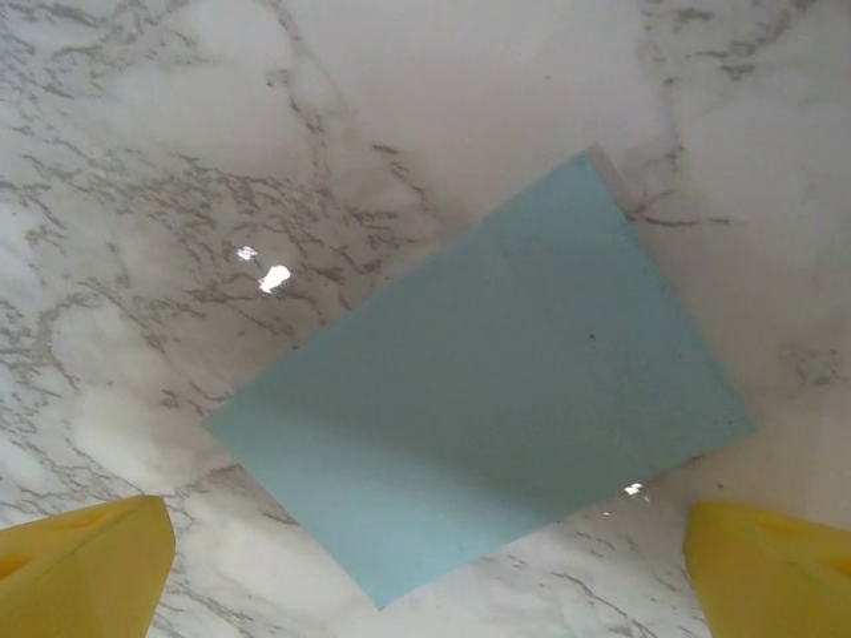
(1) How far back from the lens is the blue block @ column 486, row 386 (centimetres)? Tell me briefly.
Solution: Depth: 8.6 cm.
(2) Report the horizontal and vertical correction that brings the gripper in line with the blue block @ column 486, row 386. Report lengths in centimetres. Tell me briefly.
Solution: 0.9 cm right and 2.5 cm up, roughly.
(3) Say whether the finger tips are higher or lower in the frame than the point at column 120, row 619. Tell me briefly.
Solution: The finger tips are higher in the frame.
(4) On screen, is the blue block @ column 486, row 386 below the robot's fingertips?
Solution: No.
